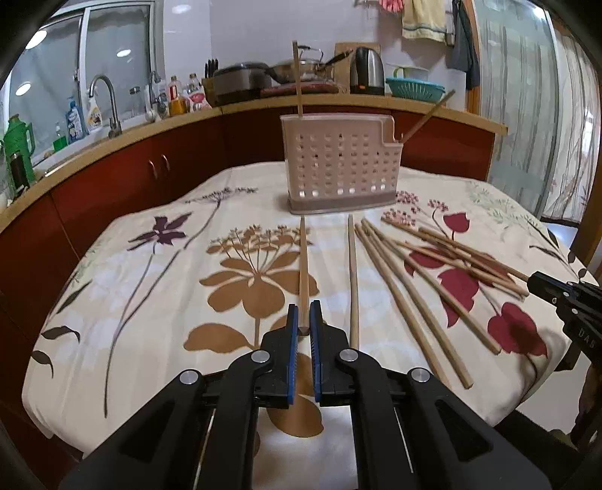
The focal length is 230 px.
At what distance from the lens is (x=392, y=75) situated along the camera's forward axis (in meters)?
0.777

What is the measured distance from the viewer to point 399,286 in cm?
22.4

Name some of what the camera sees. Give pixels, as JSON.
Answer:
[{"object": "chopstick", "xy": [303, 271]}]

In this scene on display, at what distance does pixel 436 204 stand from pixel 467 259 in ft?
0.532

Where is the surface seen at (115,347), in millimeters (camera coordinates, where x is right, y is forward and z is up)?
(-196, 166, -98)

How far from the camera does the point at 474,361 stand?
143 mm

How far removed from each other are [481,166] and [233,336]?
85.8 centimetres

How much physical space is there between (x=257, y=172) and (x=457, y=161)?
652 millimetres

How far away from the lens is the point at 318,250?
0.278m

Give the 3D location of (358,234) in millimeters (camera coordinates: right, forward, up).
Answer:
(73, 300, 25)

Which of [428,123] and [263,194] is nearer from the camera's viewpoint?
[263,194]

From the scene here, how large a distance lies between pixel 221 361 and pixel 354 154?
0.990 feet

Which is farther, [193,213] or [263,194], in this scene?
[263,194]

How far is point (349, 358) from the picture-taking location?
78 millimetres

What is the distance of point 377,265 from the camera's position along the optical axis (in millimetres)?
250

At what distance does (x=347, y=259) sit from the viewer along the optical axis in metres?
0.264

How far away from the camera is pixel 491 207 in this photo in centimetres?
36.4

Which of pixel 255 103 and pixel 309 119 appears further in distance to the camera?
pixel 255 103
